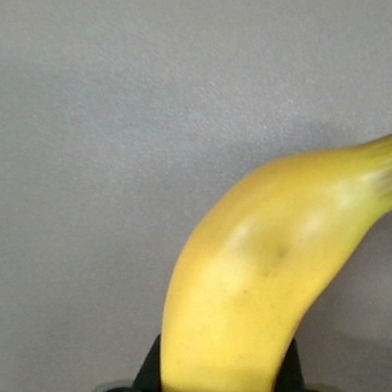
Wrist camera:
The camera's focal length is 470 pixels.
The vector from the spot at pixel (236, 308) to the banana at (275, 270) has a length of 1.4 cm.
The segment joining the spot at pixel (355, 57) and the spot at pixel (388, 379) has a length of 11.4 cm.
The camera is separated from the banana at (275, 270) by 11.4 cm.
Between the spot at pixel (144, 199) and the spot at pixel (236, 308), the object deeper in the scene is the spot at pixel (144, 199).
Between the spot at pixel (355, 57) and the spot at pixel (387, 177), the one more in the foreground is the spot at pixel (387, 177).
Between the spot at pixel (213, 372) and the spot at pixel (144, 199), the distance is 8.4 cm.
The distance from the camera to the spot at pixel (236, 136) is 17.2 cm.
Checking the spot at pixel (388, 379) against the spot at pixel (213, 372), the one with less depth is the spot at pixel (213, 372).
